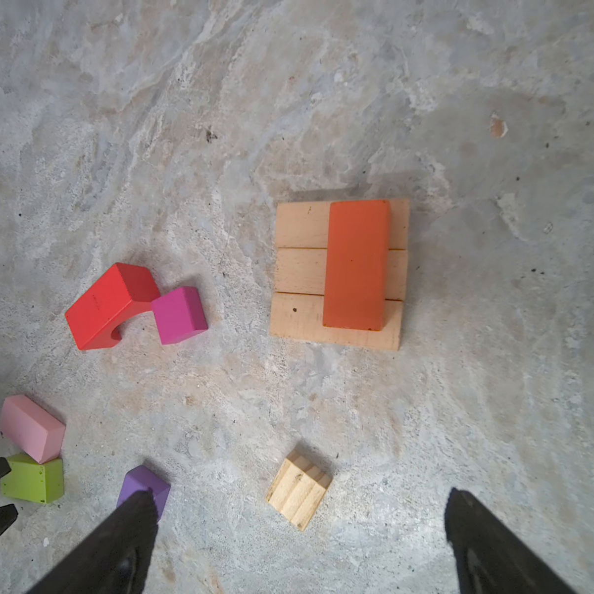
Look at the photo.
Suppose the image is mirrored so that its left and right trade places. Is the red arch then on the left or right side?
Answer: right
A person facing toward the camera: which side of the red arch is the orange rectangle on for them, left or right?
Answer: left
If someone named the wrong side of the orange rectangle for the magenta cube at 178,313 from the camera's view, which side would the error say: left or right?
Answer: right
Which side edge of the image, right or left, would the magenta cube at 178,313 reach first if pushed sideways along the shortest route out?
Answer: left
